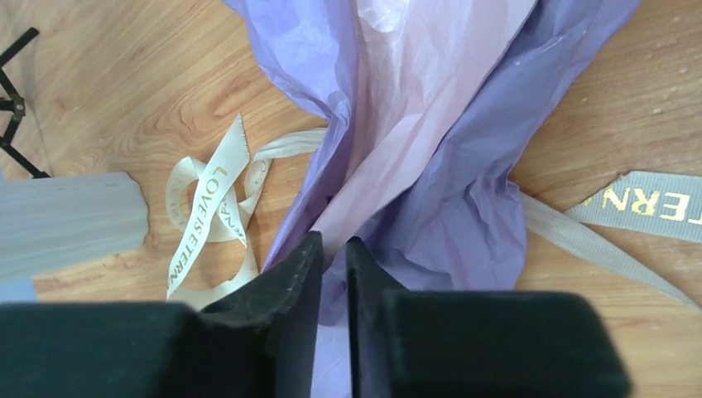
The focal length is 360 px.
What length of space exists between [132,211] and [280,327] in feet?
1.065

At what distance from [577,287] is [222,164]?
228 mm

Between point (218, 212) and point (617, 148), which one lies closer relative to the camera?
point (617, 148)

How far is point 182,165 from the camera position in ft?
0.910

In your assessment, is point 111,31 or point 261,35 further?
point 111,31

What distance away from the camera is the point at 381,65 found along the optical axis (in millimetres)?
140

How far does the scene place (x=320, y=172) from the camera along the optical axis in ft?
0.487

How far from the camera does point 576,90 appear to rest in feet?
0.487

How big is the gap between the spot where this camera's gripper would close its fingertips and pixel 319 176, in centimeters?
2.7

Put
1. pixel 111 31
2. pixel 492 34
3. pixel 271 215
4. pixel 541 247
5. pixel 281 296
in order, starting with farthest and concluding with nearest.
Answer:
pixel 111 31 > pixel 271 215 > pixel 541 247 > pixel 492 34 > pixel 281 296

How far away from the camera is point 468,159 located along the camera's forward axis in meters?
0.124

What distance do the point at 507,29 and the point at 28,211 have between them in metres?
0.349

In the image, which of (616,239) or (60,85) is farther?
(60,85)

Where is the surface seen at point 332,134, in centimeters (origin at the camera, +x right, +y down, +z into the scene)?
(-0.6, -2.6, 14.6)

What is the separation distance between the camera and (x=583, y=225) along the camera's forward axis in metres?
0.145

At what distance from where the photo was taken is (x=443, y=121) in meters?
0.120

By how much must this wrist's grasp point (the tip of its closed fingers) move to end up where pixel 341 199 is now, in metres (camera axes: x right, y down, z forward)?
(0.004, -0.017, -0.005)

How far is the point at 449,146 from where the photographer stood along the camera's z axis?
0.119 meters

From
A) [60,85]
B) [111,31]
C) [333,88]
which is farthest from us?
[60,85]

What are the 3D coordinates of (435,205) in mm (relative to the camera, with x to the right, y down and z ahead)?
(33, 3, 132)

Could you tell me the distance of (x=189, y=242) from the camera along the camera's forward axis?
0.279 meters

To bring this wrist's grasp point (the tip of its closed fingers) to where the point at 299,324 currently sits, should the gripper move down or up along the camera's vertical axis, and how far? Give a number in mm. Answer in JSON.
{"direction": "down", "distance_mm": 18}

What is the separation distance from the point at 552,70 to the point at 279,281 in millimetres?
101

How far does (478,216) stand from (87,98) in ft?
1.407

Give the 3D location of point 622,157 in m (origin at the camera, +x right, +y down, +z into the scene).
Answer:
(0.112, -0.016, 0.143)

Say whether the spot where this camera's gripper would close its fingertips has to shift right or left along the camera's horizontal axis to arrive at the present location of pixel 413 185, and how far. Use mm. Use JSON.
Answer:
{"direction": "right", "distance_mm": 30}

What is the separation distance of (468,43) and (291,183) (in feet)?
0.512
